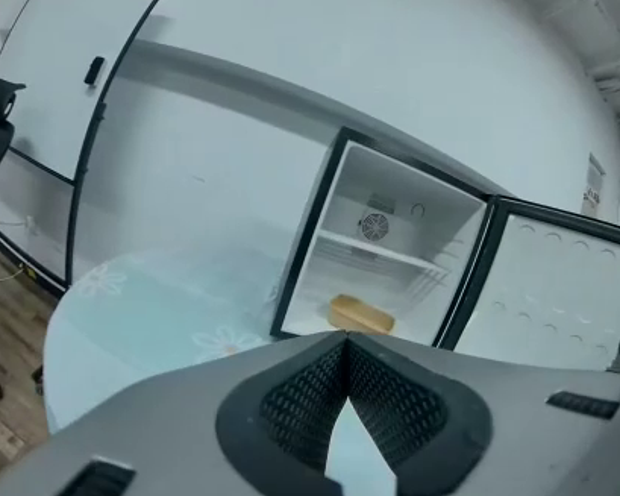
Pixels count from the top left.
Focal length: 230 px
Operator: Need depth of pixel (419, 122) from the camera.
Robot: 0.83 metres, roughly.
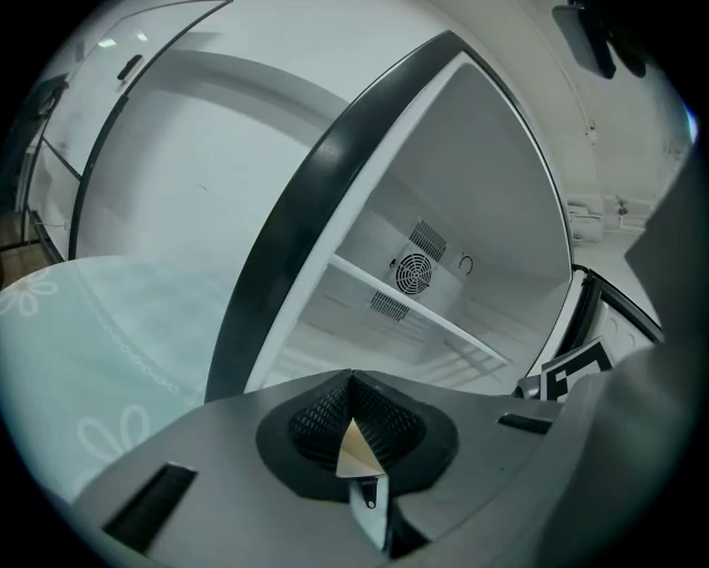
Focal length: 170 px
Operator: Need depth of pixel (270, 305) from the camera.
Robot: 0.07 metres, roughly.
